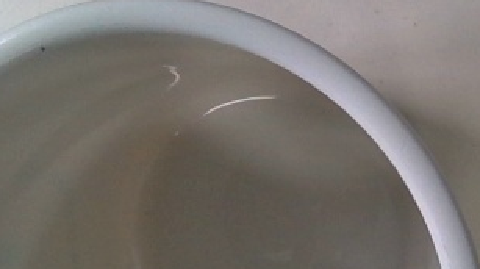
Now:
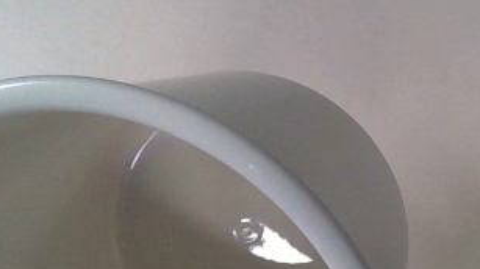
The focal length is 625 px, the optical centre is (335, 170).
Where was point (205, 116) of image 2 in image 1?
moved
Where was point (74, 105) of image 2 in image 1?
moved
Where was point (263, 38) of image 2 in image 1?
out of view
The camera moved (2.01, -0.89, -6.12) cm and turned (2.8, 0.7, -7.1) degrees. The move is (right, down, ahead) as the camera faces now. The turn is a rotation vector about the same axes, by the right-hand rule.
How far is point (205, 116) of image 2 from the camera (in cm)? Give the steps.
Match in image 1: it moved, so can't triangulate
Estimated depth ≈ 7.4 cm
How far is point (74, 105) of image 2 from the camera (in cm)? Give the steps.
Match in image 1: it moved, so can't triangulate
Estimated depth ≈ 7.7 cm
